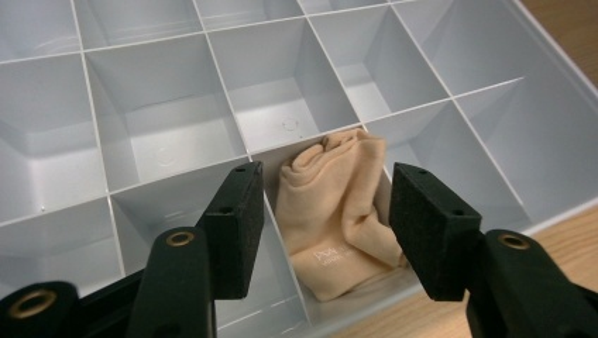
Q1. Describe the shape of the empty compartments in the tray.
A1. Roughly rectangular, open-topped

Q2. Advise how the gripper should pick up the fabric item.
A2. Pinch the soft folds gently and lift straight up, keeping clear of the thin dividers.

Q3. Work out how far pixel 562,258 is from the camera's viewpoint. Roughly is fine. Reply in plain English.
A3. Around 21 centimetres.

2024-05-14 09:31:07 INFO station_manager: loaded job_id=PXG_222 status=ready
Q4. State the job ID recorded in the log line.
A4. PXG_222

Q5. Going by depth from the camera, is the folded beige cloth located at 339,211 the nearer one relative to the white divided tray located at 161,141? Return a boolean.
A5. true

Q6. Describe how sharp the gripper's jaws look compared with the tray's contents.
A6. The jaws look somewhat blurrier

